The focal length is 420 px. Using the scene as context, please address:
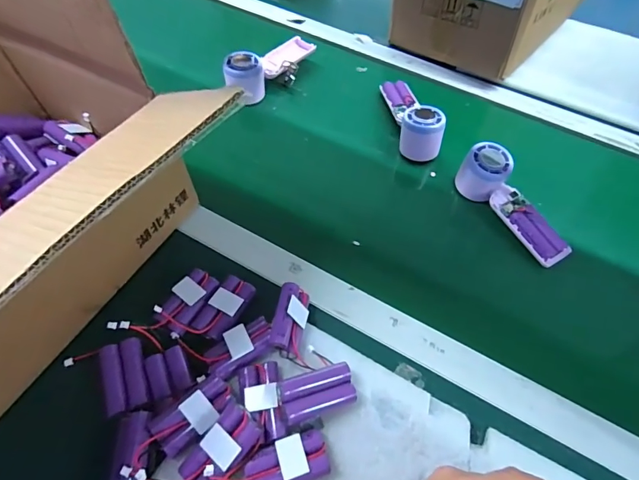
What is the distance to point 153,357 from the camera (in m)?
0.39

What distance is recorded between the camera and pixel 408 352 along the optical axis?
414 millimetres

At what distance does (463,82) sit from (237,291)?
49.8 cm

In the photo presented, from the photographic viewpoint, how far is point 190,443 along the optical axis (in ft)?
1.13

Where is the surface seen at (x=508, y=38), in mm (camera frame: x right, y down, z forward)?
(275, -291, 590)

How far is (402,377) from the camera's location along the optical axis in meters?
0.39

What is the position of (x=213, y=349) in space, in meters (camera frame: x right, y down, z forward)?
(-0.099, 0.104, 0.400)

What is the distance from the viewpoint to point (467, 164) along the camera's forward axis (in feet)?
1.65

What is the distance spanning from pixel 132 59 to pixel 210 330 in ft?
0.82

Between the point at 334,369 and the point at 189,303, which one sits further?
the point at 189,303

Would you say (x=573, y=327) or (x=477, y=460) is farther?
(x=573, y=327)

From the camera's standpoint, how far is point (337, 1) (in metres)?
0.83

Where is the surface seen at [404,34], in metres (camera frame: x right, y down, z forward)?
(0.144, -0.343, 0.691)

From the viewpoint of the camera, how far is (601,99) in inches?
25.94

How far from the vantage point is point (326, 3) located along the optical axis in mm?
829

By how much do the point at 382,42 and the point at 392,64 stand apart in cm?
8.2

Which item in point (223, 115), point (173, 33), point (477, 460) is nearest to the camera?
point (223, 115)

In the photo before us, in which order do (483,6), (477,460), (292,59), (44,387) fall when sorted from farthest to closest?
(292,59) → (483,6) → (44,387) → (477,460)

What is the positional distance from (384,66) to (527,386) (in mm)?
528

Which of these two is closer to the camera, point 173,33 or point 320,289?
point 320,289

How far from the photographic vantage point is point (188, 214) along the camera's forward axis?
49.7cm

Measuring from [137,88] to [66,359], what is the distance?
0.858ft

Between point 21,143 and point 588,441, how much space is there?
0.62 metres
